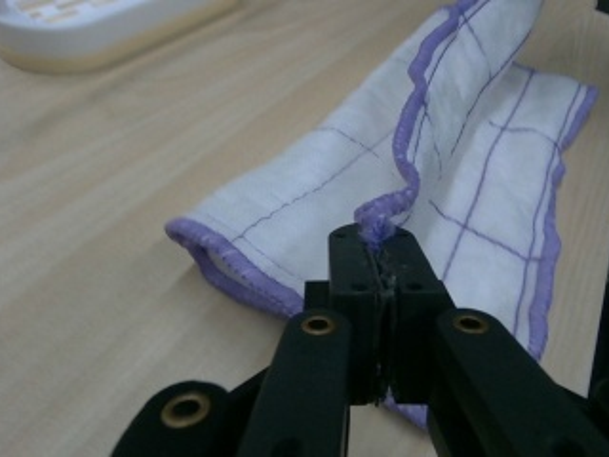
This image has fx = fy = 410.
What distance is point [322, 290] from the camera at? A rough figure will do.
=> Roughly 9 cm from the viewpoint.
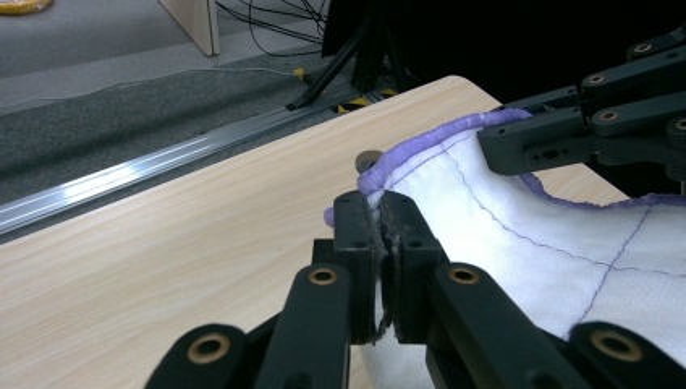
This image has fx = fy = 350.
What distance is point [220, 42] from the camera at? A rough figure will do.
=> Roughly 155 cm from the viewpoint.
